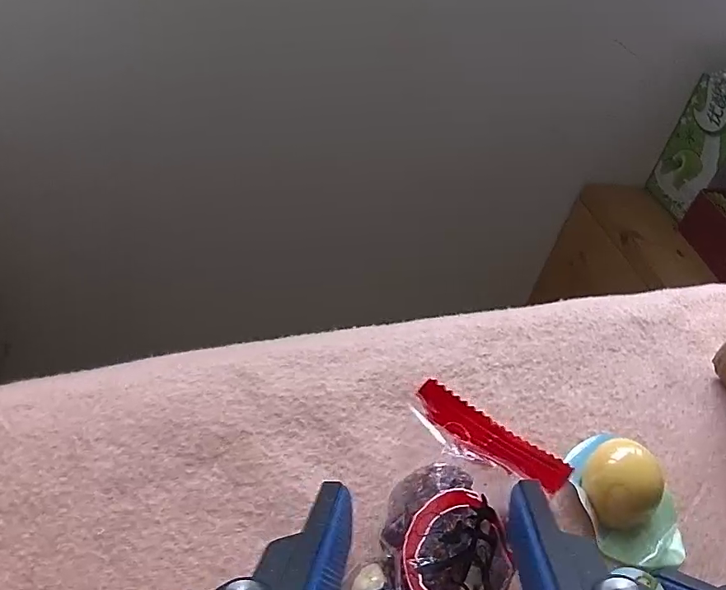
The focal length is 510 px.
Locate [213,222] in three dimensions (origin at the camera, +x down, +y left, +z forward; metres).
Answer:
(-0.096, 0.192, 0.630)

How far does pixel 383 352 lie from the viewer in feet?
0.57

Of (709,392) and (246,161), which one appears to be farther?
(246,161)

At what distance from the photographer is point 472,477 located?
114mm

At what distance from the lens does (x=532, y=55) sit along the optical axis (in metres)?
0.56

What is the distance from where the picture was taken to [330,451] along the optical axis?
0.475ft

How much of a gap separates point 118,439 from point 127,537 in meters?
0.03

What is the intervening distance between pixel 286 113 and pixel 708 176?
0.64 metres

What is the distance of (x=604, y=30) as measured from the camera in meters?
0.55

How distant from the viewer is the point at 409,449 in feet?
0.48

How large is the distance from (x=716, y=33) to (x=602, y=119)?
25.2cm

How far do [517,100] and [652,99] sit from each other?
0.803ft

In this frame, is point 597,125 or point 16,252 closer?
point 16,252

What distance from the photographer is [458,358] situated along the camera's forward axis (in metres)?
0.17

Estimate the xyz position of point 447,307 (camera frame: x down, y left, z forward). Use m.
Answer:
(0.022, -0.154, 0.912)

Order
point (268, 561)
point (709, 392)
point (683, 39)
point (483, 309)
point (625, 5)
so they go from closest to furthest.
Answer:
point (268, 561)
point (709, 392)
point (625, 5)
point (683, 39)
point (483, 309)

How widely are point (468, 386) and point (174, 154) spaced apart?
1.627 feet

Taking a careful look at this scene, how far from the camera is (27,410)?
0.464 ft

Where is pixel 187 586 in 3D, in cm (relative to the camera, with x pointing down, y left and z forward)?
(7.4, 4.9, 11.3)

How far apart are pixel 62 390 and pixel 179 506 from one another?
0.202 feet

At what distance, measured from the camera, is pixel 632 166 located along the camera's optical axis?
754 mm

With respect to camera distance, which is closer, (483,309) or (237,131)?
(237,131)

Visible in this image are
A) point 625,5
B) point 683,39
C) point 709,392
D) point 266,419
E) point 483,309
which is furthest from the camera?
point 483,309
